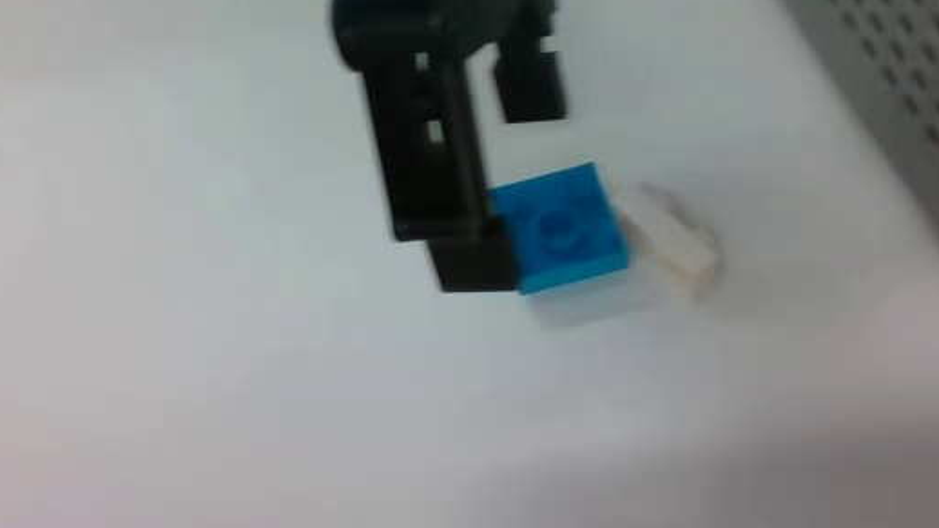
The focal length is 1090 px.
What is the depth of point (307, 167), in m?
0.346
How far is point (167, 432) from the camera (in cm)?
29.9
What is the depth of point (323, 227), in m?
0.332
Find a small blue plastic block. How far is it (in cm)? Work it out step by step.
Position in the image: (559, 213)
Opposite edges: (547, 174), (576, 281)
Apparent size = √((576 - 547)² + (281 - 174)²) = 111 px
True size ≈ 3.3 cm
Distance = focal length · true size / apparent size = 1090 · 3.3 / 111 = 32.4 cm
